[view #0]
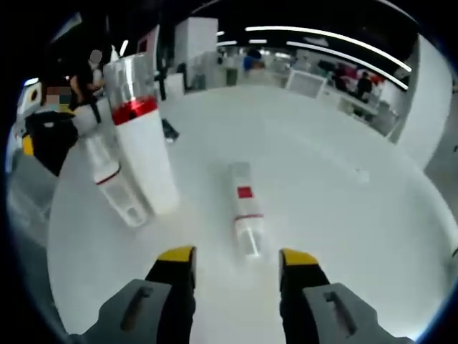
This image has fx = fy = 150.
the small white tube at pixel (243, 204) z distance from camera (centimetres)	15.3
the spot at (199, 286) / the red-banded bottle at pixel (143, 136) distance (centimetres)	13.9
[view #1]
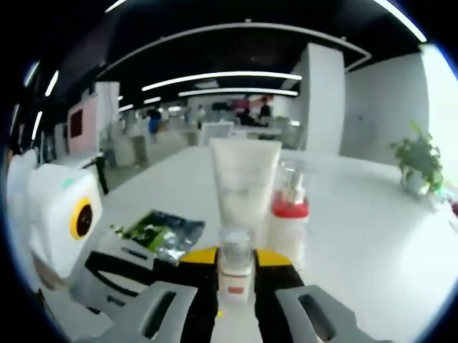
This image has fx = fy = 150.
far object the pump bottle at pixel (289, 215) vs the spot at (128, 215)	spot at (128, 215)
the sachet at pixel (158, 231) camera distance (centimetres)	26.1
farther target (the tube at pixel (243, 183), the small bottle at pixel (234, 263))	tube
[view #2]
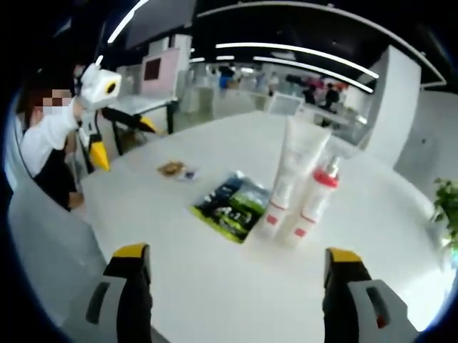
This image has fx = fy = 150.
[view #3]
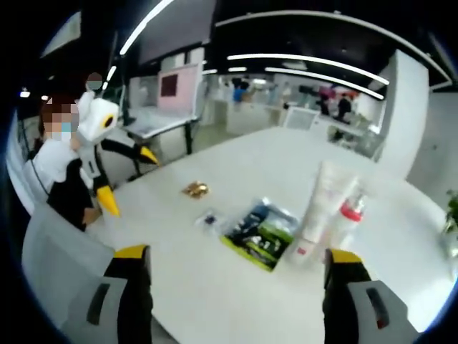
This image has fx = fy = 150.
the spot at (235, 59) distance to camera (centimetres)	325.4
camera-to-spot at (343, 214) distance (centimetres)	17.9
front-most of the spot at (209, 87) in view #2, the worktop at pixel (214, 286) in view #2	worktop at pixel (214, 286) in view #2
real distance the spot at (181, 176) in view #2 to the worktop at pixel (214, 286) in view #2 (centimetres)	26.2
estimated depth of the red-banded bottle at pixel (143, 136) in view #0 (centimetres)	9.8
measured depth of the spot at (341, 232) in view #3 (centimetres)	17.5
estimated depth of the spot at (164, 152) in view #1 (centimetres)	244.2
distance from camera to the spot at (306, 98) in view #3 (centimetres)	306.3
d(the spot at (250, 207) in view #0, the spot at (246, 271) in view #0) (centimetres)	6.4
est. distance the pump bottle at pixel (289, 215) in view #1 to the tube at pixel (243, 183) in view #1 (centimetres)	5.3
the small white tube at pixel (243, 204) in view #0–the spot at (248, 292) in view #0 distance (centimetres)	8.9
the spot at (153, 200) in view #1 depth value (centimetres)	38.1
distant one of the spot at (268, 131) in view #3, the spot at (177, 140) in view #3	spot at (177, 140) in view #3
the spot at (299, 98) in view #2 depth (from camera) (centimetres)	155.5
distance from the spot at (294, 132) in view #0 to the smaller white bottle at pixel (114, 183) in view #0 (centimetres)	36.4
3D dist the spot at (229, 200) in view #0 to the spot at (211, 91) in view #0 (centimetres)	65.3
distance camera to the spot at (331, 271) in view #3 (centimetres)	6.7
